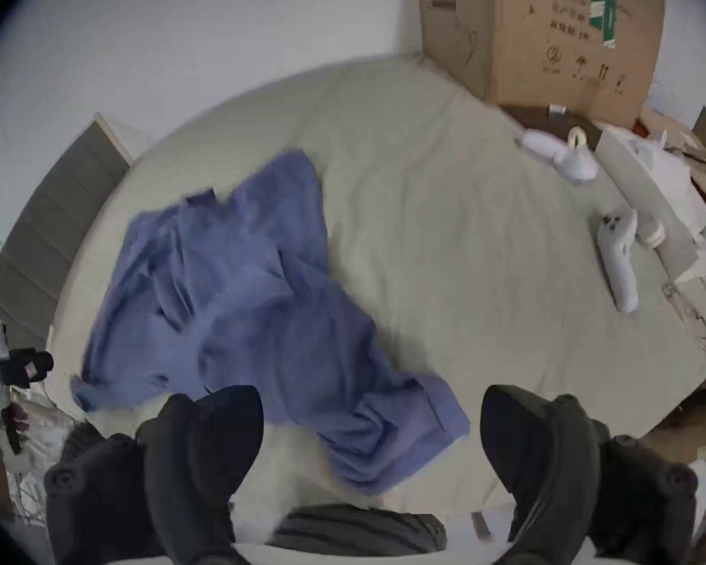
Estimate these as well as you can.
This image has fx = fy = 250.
the spot at x=305, y=322 camera distance = 23 cm
sensor-to-spot at x=392, y=190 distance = 30 cm
depth of the spot at x=517, y=265 = 22 cm
